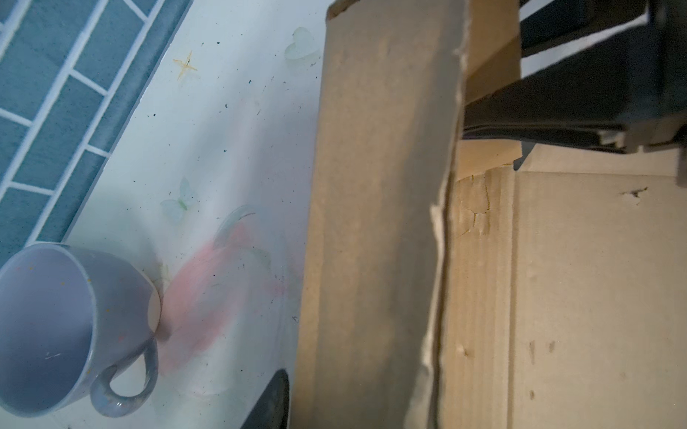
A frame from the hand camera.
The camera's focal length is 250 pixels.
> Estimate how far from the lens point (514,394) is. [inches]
Point (514,394) sits about 6.7 inches away.
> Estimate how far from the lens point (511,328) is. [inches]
Point (511,328) sits about 7.0 inches away.
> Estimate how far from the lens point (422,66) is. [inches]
Point (422,66) sits about 2.6 inches away.
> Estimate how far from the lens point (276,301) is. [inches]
Point (276,301) sits about 8.9 inches away.
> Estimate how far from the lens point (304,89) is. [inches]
Point (304,89) sits about 10.2 inches away.
